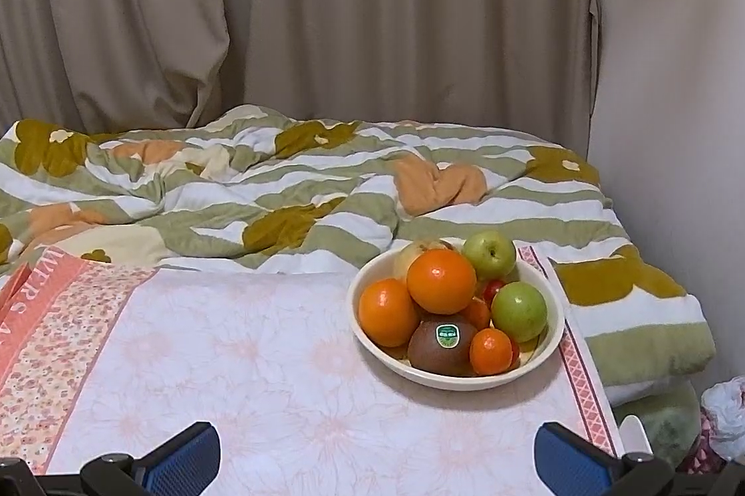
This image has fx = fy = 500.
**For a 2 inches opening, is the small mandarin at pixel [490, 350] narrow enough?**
Yes.

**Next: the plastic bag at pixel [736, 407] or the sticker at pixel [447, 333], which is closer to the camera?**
For the plastic bag at pixel [736, 407] versus the sticker at pixel [447, 333], closer to the camera is the sticker.

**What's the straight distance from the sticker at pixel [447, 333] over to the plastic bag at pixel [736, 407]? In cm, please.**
Between the sticker at pixel [447, 333] and the plastic bag at pixel [736, 407], the distance is 66 centimetres.

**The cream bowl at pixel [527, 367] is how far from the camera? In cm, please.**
The cream bowl at pixel [527, 367] lies at roughly 38 centimetres from the camera.

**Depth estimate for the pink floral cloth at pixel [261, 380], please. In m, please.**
The depth of the pink floral cloth at pixel [261, 380] is 0.42 metres.

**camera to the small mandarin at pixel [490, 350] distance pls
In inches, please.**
The small mandarin at pixel [490, 350] is at a depth of 15 inches.

